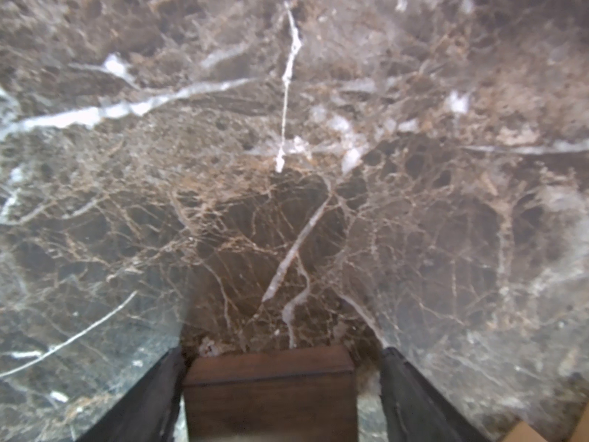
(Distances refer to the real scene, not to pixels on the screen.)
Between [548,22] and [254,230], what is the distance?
0.424 ft

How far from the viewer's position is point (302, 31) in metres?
0.090

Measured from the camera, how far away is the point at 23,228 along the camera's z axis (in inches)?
3.43

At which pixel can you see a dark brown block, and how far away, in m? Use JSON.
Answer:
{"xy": [270, 397], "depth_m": 0.083}

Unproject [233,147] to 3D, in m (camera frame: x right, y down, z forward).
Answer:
(-0.023, -0.025, 0.091)

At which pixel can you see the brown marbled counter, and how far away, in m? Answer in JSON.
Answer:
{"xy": [274, 153], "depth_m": 0.092}

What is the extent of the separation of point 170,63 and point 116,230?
0.060m

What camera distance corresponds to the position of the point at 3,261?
0.287 feet

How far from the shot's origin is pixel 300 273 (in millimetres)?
96

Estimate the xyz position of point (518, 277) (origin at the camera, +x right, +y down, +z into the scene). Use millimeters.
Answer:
(88, 21, 103)

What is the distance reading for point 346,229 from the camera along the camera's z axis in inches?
3.80

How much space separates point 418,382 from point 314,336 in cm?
3.7

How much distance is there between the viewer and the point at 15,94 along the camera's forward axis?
8.4 centimetres

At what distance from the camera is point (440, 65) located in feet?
0.309

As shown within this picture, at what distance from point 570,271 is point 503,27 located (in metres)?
0.091

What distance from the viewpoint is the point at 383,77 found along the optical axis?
0.093m
